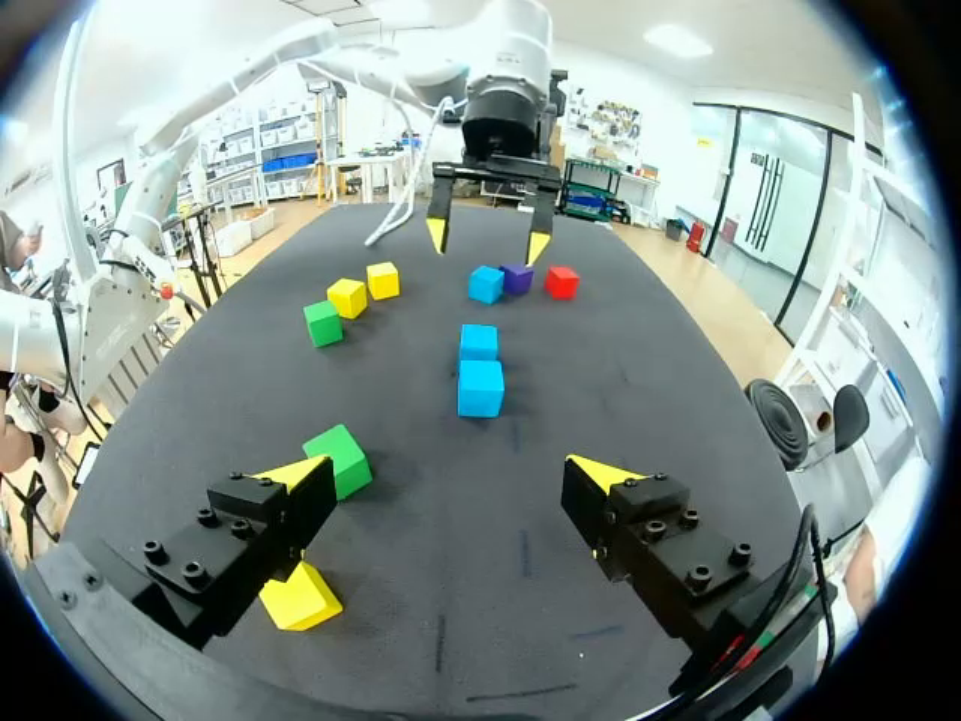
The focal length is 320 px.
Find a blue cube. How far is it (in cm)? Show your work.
Pixel: (482, 376)
Opposite edges: (481, 361), (481, 416)
Size in the image = 416 - 361 = 55 px
Real size ≈ 4.1 cm
Distance from the camera = focal length * real size / size in the image = 320 * 4.1 / 55 = 23.9 cm
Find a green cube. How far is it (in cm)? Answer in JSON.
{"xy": [352, 472], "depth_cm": 16.4}
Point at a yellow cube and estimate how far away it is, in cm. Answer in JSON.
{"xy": [349, 293], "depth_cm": 30.3}
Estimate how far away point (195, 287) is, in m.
1.82
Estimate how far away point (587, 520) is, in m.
0.08
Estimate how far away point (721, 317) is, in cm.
198.5
